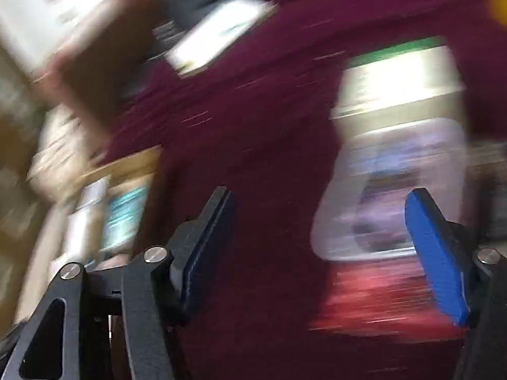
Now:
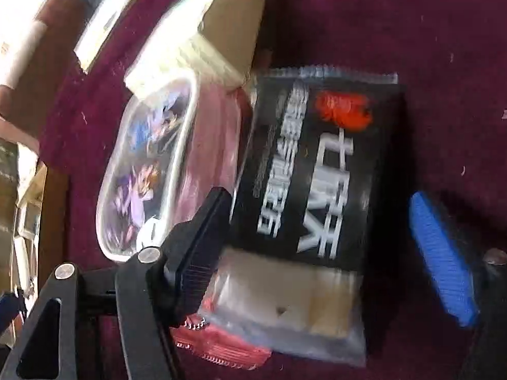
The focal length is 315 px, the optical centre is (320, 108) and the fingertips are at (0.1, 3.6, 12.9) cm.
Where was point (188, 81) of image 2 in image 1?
[454, 127]
